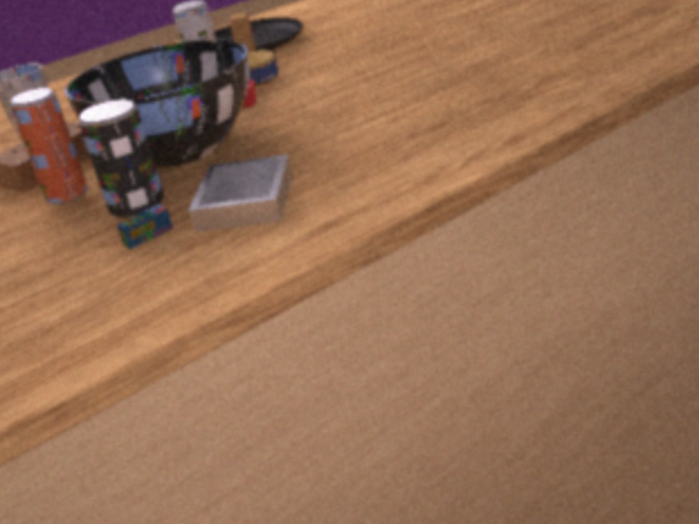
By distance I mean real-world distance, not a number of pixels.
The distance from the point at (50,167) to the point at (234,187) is 22.9 cm.
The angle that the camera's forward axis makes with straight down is 60 degrees.
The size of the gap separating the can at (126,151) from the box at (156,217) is 4.2 cm.
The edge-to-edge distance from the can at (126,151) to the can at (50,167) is 6.2 cm.
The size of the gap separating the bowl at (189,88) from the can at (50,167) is 1.6 cm.
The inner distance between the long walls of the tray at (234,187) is 7.8 cm.
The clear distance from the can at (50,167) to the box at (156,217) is 16.6 cm.
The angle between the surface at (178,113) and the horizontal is 76 degrees.
